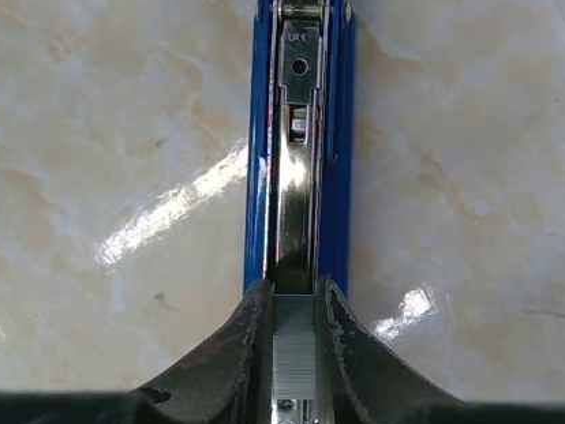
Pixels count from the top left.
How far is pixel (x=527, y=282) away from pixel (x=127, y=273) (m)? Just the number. 0.139
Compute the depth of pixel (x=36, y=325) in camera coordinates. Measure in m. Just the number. 0.198
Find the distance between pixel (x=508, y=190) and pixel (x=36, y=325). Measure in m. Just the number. 0.173
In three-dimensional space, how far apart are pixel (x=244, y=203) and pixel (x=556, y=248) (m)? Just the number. 0.106
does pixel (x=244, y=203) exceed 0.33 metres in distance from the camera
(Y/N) N.
